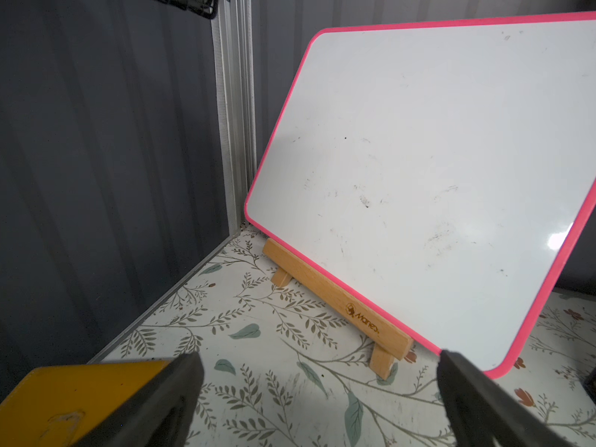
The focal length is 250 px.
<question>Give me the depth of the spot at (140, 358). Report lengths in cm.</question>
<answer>In this image, the depth of the spot at (140, 358) is roughly 25.3 cm.</answer>
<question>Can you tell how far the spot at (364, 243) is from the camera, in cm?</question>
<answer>The spot at (364, 243) has a depth from the camera of 25.9 cm.</answer>
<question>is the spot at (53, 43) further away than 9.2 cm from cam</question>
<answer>yes</answer>
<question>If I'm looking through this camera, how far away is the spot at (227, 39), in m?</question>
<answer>In this image, the depth of the spot at (227, 39) is roughly 0.369 m.</answer>
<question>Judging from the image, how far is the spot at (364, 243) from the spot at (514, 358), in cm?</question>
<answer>The vector from the spot at (364, 243) to the spot at (514, 358) has a length of 14.4 cm.</answer>
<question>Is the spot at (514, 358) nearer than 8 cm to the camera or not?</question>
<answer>no</answer>
